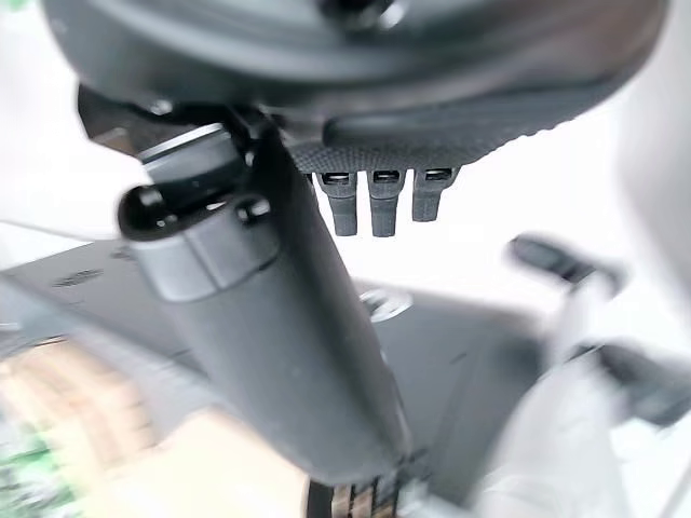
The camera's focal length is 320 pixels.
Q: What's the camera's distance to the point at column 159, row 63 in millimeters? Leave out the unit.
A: 40
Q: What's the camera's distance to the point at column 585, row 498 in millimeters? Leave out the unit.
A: 252
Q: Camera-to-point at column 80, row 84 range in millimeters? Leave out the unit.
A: 48
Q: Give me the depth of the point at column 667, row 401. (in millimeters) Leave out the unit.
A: 306
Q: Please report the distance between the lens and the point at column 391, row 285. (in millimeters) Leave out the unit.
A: 721
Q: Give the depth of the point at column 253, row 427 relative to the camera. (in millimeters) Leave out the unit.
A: 70
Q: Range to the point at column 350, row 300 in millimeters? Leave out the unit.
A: 72
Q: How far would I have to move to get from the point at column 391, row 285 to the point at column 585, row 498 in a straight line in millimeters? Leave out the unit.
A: 498
